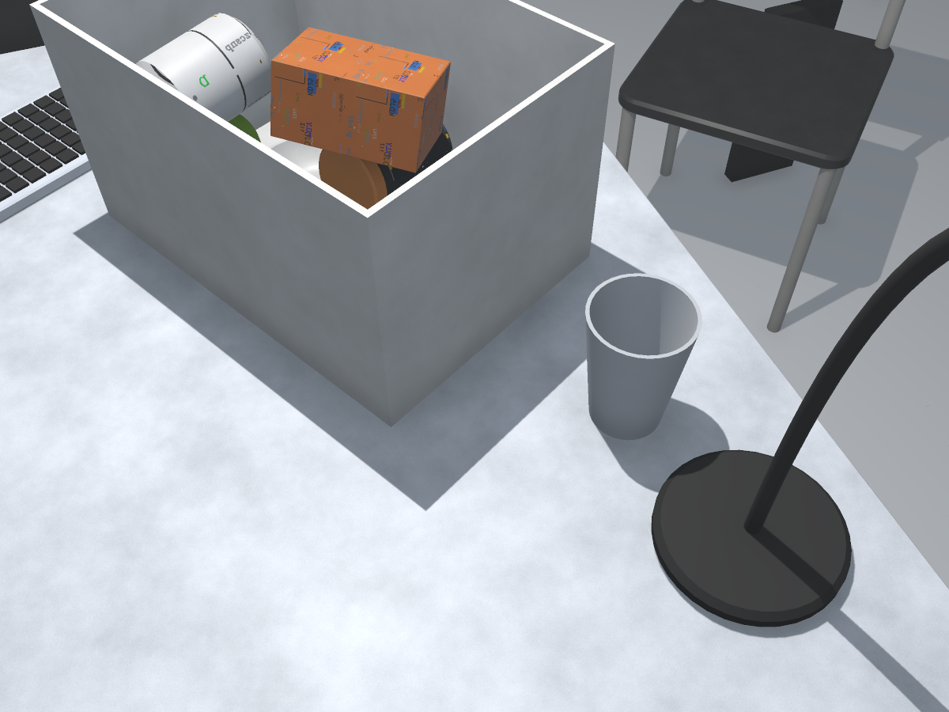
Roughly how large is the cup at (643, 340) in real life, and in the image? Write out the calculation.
True size ≈ 12.8 cm
Endpoints: (643, 274), (643, 437)
Apparent size = 437 − 274 = 163 px
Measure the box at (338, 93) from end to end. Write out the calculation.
True size ≈ 14.3 cm
Endpoints: (271, 77), (442, 119)
Apparent size = √((442 − 271)² + (119 − 77)²) = 176 px
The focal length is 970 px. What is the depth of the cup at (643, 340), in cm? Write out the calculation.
Depth = focal length × true size / apparent size = 970 × 12.8 / 163 = 76.2 cm
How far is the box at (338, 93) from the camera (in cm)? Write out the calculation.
Depth = focal length × true size / apparent size = 970 × 14.3 / 176 = 78.8 cm
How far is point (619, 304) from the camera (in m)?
0.74
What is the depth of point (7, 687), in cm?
63.8
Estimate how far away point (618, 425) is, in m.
0.75
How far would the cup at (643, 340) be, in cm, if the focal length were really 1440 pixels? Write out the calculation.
Depth = focal length × true size / apparent size = 1440 × 12.8 / 163 = 113.1 cm
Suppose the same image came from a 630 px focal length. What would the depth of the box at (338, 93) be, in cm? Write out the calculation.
Depth = focal length × true size / apparent size = 630 × 14.3 / 176 = 51.2 cm
